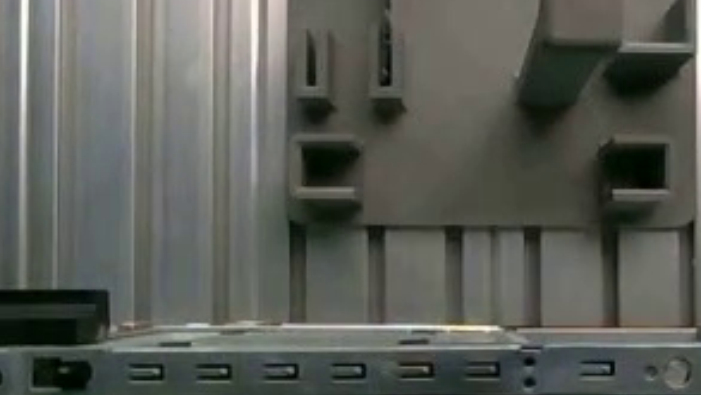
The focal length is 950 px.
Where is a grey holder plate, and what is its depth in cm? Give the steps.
Position in the image: (455, 101)
Edges: (290, 10), (692, 10)
Apparent span = 692 - 290 = 402 px
Real span ≈ 19.9 cm
Depth = focal length * real span / apparent span = 950 * 19.9 / 402 = 47.0 cm
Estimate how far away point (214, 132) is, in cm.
48.3
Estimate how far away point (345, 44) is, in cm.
47.6
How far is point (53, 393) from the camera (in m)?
0.308
